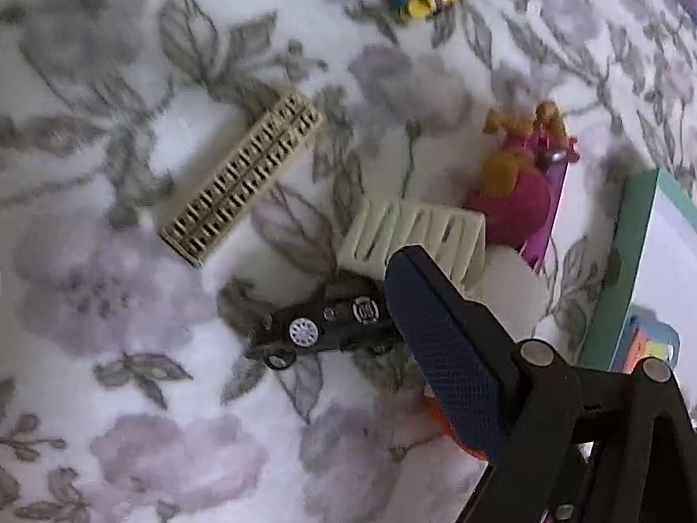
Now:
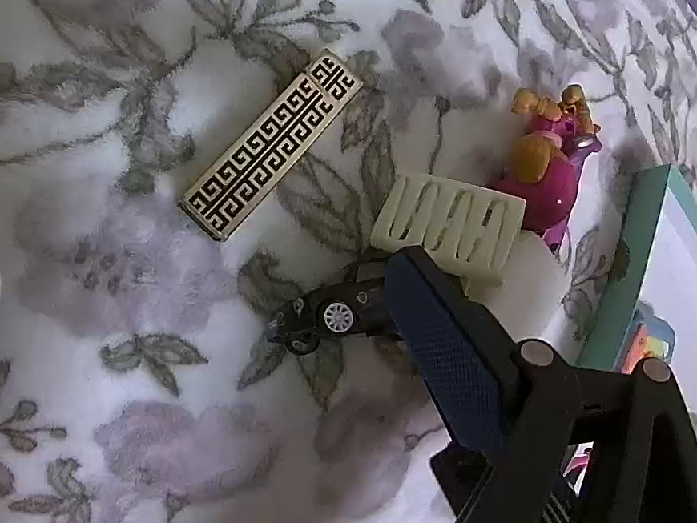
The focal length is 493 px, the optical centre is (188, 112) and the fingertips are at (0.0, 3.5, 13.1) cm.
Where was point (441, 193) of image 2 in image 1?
[402, 215]
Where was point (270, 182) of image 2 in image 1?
[240, 212]
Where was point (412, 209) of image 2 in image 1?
[375, 231]
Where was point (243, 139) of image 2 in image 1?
[214, 175]
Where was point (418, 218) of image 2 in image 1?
[381, 239]
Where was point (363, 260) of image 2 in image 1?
[333, 279]
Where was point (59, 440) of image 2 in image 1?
[59, 451]
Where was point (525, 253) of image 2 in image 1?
[497, 268]
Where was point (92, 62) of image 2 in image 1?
[79, 111]
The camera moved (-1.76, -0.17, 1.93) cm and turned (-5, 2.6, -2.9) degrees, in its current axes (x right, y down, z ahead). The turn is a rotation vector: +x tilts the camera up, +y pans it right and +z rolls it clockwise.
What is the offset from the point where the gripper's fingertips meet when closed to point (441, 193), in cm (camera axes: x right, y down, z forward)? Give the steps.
Same point in image 1: (402, 215)
Lens distortion: too large to triangulate
Depth ≈ 14.9 cm
Right of the camera ≈ 8.5 cm
Down from the camera ≈ 2.7 cm
Offset = (right, down, depth) - fingertips = (8.5, 2.7, 14.9) - (0.0, 3.5, 13.1) = (8.5, -0.8, 1.8) cm
Is that point where the fingertips would close? no
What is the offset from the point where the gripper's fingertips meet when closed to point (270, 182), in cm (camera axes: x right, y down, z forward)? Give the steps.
Same point in image 1: (240, 212)
Lens distortion: small
Without the rotation = (240, 212) rotated by (5, -2.6, 2.9) degrees = (213, 170)
Parallax in x = 213 - 270 = -57 px
Pixels from centre = 213 - 188 = 25 px
Depth = (focal length × move right - pixels from centre × move ahead) / parallax = (493 × (-1.76) - 25 × 1.93) / (-57) = (-867.68 - 48.25) / (-57) = -915.93 / (-57) = 16.1 cm
Right of the camera = (x - centre x) × depth / focal length = (270 - 188) × 16.1 / 493 = 2.7 cm
Down from the camera = (y - centre y) × depth / focal length = (182 - 112) × 16.1 / 493 = 2.3 cm
Offset = (right, down, depth) - fingertips = (2.7, 2.3, 16.1) - (0.0, 3.5, 13.1) = (2.7, -1.2, 3.0) cm
Is that point where the fingertips would close? no
